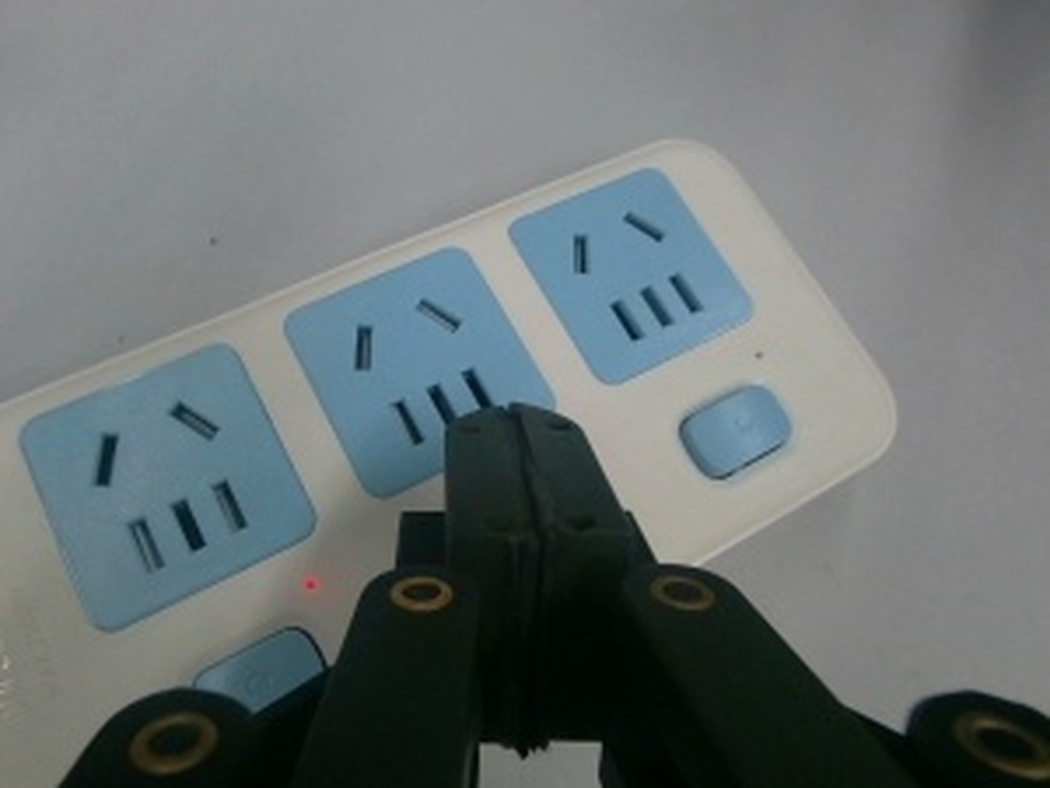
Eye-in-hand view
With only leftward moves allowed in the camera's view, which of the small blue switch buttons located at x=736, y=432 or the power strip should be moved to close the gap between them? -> The small blue switch buttons
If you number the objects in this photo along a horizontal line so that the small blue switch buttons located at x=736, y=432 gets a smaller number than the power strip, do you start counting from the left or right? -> Right
